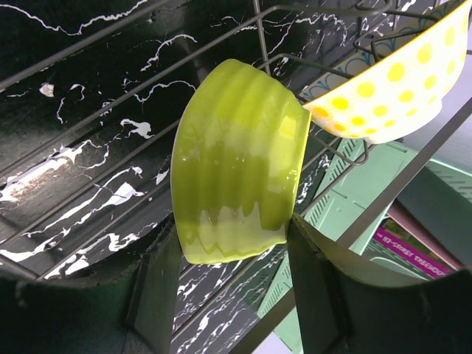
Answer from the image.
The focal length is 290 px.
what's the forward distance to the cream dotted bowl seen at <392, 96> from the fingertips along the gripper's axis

The cream dotted bowl seen at <392, 96>: 5.6 cm.

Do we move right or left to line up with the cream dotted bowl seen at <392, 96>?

Right, no doubt.

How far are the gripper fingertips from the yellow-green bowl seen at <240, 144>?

That's about 5.1 cm.

